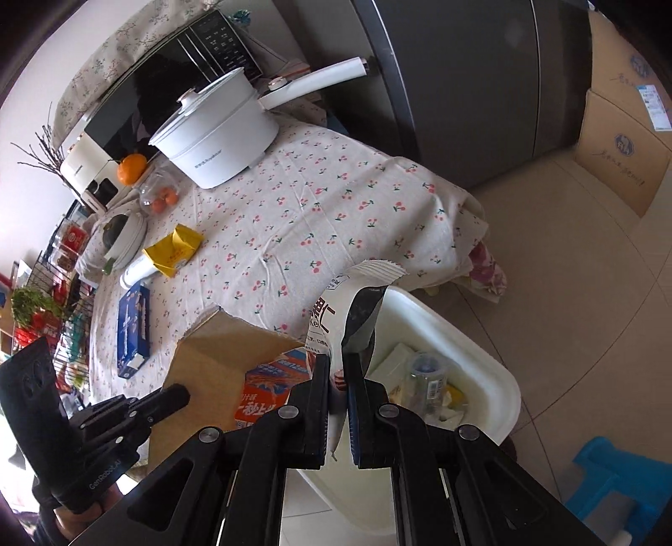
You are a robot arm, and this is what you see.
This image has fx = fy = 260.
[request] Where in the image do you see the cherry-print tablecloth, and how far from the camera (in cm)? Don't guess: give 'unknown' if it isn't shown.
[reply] (x=293, y=219), 32 centimeters
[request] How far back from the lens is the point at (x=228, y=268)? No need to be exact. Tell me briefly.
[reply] The distance between the lens and the point at (x=228, y=268) is 33 centimeters.
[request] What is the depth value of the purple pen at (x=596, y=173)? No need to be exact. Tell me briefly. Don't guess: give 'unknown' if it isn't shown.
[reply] unknown
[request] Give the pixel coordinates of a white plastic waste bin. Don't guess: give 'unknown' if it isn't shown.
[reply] (x=479, y=365)
